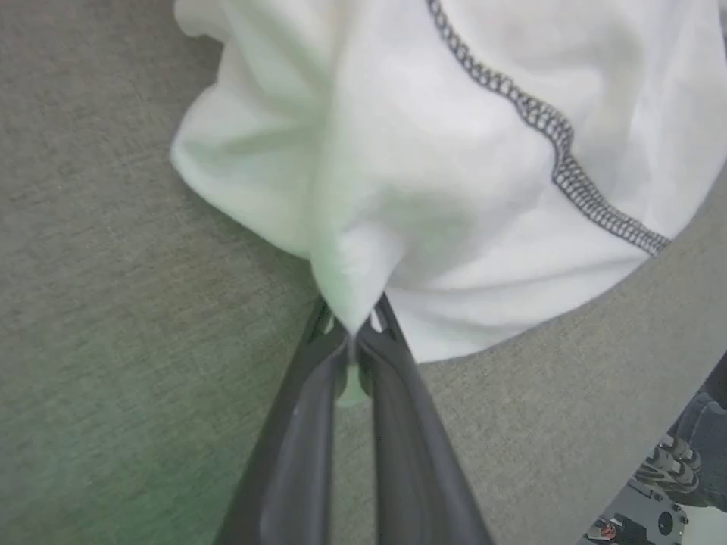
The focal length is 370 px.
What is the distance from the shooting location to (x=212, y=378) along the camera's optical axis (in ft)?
0.327

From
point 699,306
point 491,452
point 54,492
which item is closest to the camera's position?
point 54,492

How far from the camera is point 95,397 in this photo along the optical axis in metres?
0.088

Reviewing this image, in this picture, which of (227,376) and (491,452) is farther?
(491,452)

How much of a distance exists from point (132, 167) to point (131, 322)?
42mm

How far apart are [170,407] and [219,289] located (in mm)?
33

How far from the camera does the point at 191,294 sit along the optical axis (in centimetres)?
9.9

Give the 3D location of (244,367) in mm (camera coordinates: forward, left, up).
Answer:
(103, 33, -27)

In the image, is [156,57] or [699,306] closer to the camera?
[156,57]

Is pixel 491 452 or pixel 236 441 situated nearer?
pixel 236 441

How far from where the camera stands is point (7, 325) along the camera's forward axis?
82mm

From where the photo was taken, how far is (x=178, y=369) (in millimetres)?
96

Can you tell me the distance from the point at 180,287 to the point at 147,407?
32mm

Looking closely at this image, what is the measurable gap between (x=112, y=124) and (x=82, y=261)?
3.9cm

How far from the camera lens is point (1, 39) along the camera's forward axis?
87 mm

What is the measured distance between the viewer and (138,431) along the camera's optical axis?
9.1 centimetres

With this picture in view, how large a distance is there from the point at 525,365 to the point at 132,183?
143 millimetres

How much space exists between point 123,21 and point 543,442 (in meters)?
0.199

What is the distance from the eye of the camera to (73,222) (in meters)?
0.090

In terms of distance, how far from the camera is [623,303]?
0.549 feet

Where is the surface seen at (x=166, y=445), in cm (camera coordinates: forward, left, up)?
(9.3, 5.1, -4.5)

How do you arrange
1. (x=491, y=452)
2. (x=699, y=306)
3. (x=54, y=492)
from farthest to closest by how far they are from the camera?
1. (x=699, y=306)
2. (x=491, y=452)
3. (x=54, y=492)

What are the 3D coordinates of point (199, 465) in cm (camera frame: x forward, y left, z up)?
(9.6, 4.3, -5.1)
